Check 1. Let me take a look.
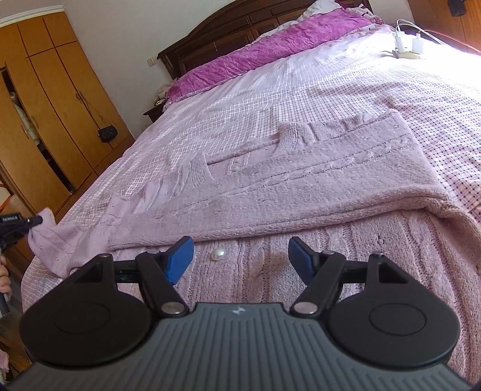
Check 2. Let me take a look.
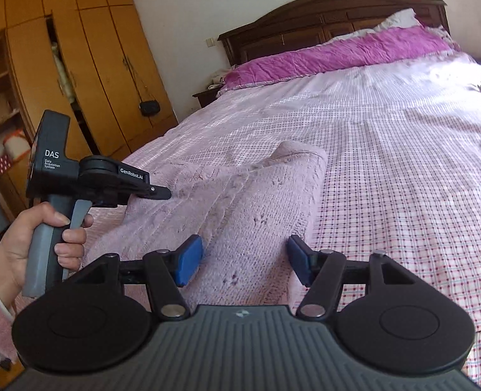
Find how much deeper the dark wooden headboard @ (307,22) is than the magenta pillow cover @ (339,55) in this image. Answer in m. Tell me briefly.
About 0.355 meters further away.

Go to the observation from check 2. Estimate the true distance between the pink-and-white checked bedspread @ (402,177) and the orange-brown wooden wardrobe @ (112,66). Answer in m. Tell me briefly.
Just about 2.481 meters.

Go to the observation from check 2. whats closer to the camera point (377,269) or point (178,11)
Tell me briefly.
Point (377,269) is closest.

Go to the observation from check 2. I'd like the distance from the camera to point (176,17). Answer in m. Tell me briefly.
Its depth is about 1.902 meters.

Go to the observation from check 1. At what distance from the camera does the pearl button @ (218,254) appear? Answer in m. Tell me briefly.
It's roughly 0.203 meters from the lens.

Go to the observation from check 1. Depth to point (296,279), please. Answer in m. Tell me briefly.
That's 0.157 meters.

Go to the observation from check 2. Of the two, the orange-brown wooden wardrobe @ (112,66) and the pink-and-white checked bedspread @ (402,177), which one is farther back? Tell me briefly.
The orange-brown wooden wardrobe is further.

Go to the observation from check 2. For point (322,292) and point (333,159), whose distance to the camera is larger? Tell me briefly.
Point (333,159) sits farther back.

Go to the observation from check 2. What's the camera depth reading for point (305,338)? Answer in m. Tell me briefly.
Close to 0.049 meters.

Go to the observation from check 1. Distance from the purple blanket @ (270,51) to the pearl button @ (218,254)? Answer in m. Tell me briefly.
roughly 1.468 meters

